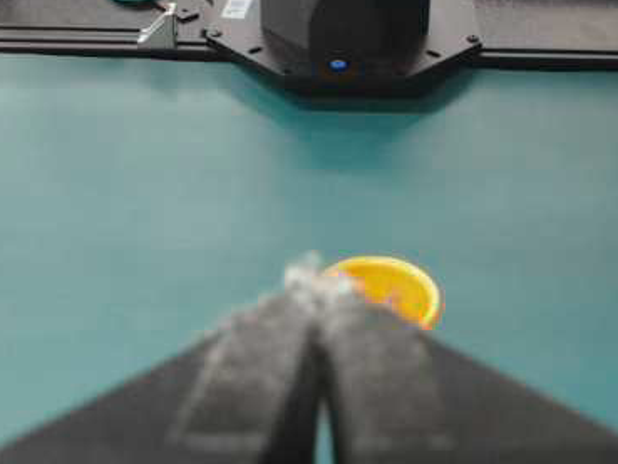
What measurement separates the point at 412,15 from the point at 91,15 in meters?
0.210

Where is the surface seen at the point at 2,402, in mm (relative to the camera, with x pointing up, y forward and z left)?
(-63, 405, 114)

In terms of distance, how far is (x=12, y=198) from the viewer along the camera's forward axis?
20.58 inches

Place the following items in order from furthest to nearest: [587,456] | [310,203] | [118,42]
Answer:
[118,42]
[310,203]
[587,456]

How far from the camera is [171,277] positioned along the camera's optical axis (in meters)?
0.470

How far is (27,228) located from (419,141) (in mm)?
206

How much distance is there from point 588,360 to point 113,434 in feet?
1.168

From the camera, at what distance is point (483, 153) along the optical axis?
566 mm

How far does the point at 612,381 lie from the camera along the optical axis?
41.8 centimetres

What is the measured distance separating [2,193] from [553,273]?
10.33 inches

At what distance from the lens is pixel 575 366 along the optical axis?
0.425m

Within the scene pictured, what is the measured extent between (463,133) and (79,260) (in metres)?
0.221

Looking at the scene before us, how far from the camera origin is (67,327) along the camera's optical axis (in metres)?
0.442

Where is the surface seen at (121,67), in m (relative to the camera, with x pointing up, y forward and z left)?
(0.096, 0.646, 0.110)

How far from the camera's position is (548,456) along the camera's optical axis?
9.2 centimetres

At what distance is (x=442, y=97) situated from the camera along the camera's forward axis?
620mm

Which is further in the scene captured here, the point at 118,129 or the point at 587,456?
the point at 118,129

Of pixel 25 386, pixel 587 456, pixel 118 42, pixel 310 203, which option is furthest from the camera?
pixel 118 42

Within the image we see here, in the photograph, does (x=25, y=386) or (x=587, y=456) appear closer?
(x=587, y=456)

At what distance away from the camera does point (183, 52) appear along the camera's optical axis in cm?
64.4

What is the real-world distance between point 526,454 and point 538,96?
553 millimetres

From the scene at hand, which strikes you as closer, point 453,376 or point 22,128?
point 453,376

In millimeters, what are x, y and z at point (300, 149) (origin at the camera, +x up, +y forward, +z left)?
(42, 566, 4)
